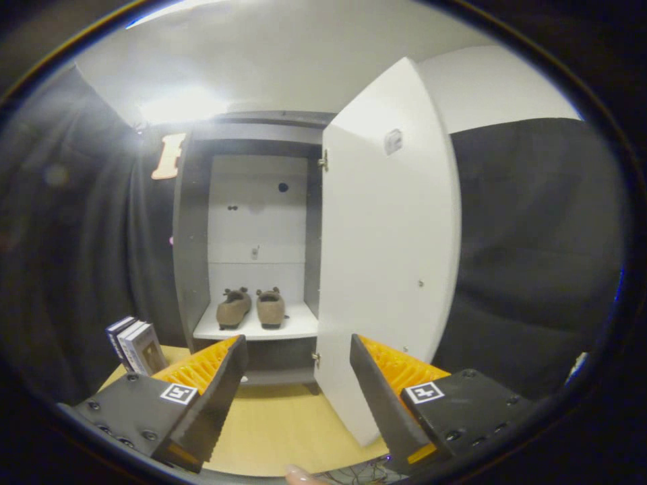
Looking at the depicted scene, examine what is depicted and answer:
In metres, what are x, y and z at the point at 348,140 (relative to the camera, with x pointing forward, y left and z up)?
(0.436, -0.058, 0.257)

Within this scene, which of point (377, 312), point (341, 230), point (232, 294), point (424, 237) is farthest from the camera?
point (232, 294)

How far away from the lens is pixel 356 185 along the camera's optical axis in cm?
40.6

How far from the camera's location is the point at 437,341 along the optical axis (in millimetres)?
211

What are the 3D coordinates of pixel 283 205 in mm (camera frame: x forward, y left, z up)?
(785, 144, 154)

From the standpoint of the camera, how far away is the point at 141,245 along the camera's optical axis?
30.49 inches

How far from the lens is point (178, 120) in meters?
0.809

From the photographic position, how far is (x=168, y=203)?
32.65 inches

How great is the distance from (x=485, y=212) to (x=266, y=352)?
1.126 metres

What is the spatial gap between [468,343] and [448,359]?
0.176 metres

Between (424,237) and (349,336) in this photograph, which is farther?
(349,336)

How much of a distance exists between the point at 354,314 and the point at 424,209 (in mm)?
253

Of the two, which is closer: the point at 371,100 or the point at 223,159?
the point at 371,100

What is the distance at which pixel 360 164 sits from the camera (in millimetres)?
393

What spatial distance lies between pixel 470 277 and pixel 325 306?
2.552ft

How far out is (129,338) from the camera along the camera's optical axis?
15.26 inches

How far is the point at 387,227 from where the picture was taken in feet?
1.052

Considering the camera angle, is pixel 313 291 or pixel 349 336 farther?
pixel 313 291

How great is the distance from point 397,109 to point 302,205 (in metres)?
0.576

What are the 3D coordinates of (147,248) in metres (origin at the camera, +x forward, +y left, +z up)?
(0.787, 0.812, -0.024)

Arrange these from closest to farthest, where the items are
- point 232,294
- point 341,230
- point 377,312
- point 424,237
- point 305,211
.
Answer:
point 424,237 < point 377,312 < point 341,230 < point 232,294 < point 305,211

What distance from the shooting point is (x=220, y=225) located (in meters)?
0.706

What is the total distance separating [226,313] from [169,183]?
0.797 m
